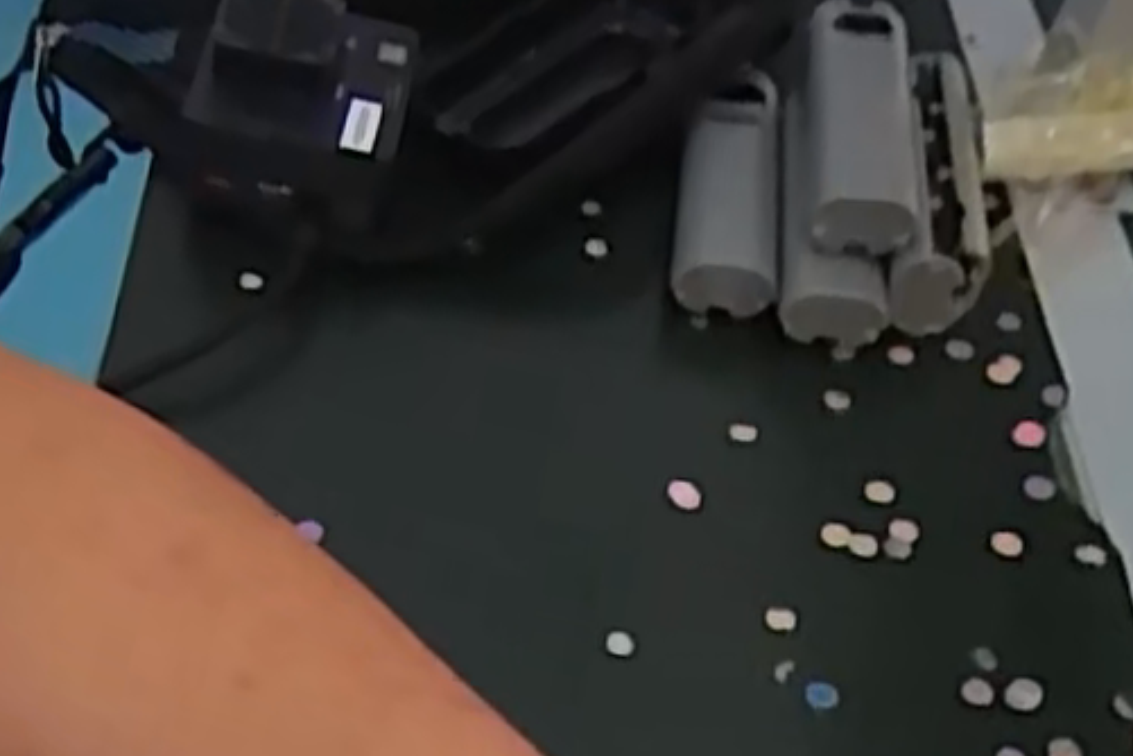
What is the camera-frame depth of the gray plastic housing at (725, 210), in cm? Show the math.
Opposite edges: (754, 71), (750, 319)
True size across the line of sight ≈ 8.3 cm
Size in the image = √((754 - 750)² + (319 - 71)²) = 248 px
Focal length ≈ 1480 px
Distance from the camera = focal length × true size / size in the image = 1480 × 8.3 / 248 = 49.5 cm
